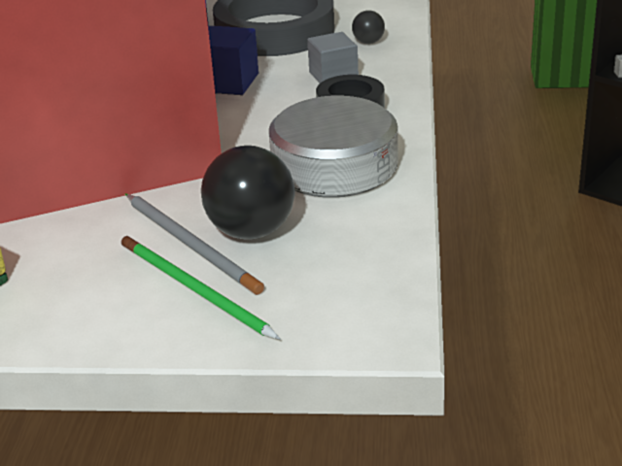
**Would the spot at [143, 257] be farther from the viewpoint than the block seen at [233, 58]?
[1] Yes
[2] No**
2

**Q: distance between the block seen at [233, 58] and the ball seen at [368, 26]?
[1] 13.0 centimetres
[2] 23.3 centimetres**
1

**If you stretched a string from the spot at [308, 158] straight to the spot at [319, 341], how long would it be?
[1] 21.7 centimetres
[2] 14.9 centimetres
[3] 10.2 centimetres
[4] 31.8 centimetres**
2

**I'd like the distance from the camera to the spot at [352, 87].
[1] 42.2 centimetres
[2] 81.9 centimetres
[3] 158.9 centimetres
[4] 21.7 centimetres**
2

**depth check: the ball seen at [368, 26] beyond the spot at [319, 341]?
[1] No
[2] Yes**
2

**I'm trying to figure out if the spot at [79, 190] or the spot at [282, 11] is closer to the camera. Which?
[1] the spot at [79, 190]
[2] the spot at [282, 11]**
1

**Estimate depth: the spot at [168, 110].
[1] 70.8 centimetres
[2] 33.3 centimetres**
1

